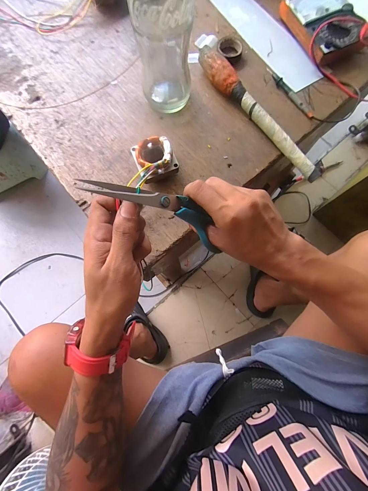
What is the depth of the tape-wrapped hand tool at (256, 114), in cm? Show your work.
Opposite edges: (199, 49), (314, 180)
Real size parallel to the image plane: about 28.9 cm
Size in pixels = sqrt((314 - 199)^2 + (180 - 49)^2) = 174 px
Focal length: about 230 px
Depth = focal length * real size / size in pixels = 230 * 28.9 / 174 = 38.2 cm
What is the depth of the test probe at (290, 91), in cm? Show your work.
Opposite edges: (266, 69), (312, 118)
Real size parallel to the image plane: about 11.8 cm
Size in pixels = sqrt((312 - 266)^2 + (118 - 69)^2) = 67 px
Depth = focal length * real size / size in pixels = 230 * 11.8 / 67 = 40.5 cm
